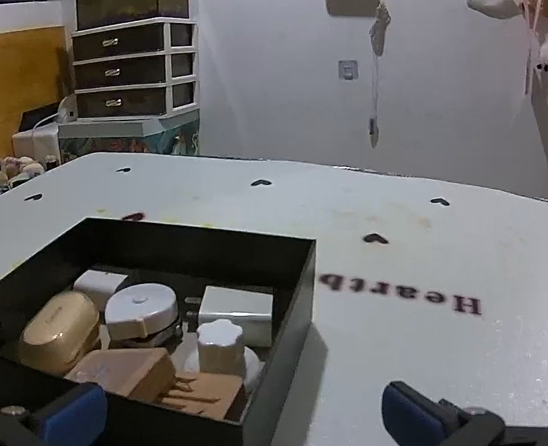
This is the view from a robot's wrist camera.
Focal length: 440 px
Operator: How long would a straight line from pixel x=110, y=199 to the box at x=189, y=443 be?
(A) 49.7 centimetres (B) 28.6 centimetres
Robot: A
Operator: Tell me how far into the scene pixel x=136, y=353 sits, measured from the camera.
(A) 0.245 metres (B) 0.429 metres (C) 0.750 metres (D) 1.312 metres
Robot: A
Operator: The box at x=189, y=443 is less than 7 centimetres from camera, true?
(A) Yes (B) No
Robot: B
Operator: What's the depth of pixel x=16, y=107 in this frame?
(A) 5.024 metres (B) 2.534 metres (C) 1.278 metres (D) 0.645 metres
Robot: C
